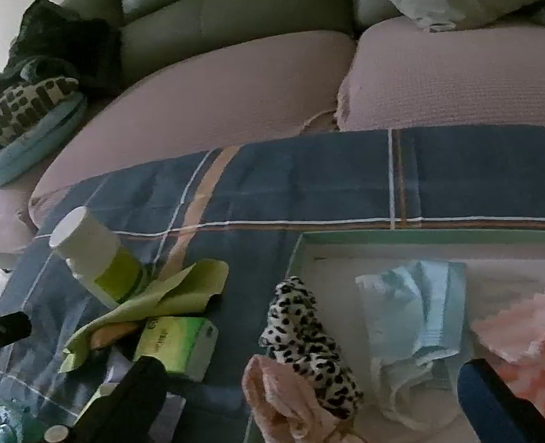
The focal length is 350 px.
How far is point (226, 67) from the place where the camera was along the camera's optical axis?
724 mm

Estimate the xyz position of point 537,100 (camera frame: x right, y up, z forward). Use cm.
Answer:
(34.0, 17.2, 34.7)

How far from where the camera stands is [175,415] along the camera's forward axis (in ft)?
0.691

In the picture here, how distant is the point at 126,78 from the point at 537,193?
1.167 metres

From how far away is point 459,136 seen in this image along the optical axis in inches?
13.17

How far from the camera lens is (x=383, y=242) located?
24.6cm

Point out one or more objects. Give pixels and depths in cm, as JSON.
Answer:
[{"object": "shallow mint-rimmed tray", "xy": [475, 241], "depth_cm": 22.1}, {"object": "pale blue cloth", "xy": [418, 317], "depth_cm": 18.9}, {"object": "blue plaid cloth", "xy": [475, 173], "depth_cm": 28.8}, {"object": "sofa", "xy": [246, 70], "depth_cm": 67.6}, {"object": "leopard-print fabric", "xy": [309, 357], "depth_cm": 17.7}]

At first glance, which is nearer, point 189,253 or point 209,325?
point 209,325

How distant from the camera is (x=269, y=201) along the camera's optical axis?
34.5cm

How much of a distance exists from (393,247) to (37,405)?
1.215 feet

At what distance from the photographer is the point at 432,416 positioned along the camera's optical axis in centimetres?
16.5

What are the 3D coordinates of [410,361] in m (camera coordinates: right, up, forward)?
(0.078, -0.079, 0.177)

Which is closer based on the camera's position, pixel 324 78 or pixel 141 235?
pixel 141 235

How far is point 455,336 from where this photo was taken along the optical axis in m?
0.166

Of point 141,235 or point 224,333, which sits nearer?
point 224,333

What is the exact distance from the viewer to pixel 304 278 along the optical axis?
263mm

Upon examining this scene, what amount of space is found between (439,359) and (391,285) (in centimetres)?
5.8

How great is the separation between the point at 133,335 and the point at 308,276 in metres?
0.159
